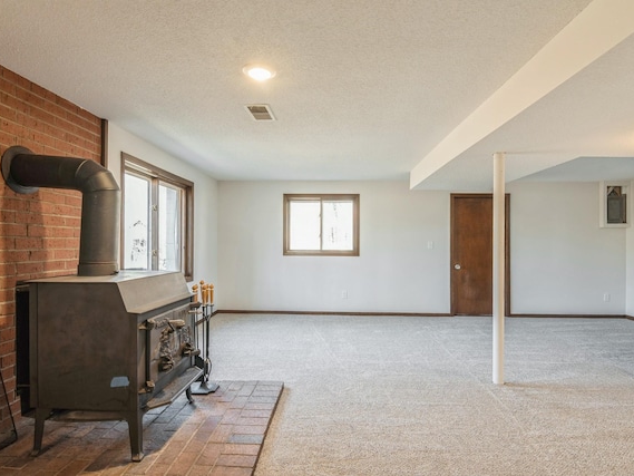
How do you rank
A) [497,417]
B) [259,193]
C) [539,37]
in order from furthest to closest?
[259,193] → [497,417] → [539,37]

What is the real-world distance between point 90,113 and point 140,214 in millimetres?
1293

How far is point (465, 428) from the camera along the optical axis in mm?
2489

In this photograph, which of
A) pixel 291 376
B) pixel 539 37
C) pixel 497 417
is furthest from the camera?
pixel 291 376

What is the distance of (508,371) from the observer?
358cm

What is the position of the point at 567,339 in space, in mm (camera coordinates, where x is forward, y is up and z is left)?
(4746, -1212, -3000)

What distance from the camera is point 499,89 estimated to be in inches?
96.8

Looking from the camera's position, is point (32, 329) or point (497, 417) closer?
point (32, 329)

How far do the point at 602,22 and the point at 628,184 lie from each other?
5758 mm

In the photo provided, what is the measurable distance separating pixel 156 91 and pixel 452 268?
16.4 feet

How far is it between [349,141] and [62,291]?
2628 mm

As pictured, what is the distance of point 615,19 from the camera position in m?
1.47

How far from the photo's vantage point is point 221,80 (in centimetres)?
239

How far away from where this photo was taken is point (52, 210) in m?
2.76

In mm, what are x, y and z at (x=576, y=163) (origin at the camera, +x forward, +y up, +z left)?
(4790, 902, -3136)

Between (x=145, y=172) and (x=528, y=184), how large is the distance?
17.7 feet

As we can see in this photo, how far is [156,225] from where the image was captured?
445 centimetres

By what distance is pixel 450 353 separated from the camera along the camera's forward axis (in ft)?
13.6

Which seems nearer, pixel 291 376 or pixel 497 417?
pixel 497 417

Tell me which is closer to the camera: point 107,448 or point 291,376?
point 107,448

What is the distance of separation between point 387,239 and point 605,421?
3954 millimetres

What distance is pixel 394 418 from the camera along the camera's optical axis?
2.62 metres

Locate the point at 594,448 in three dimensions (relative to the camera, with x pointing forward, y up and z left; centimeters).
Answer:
(224, -119, -157)
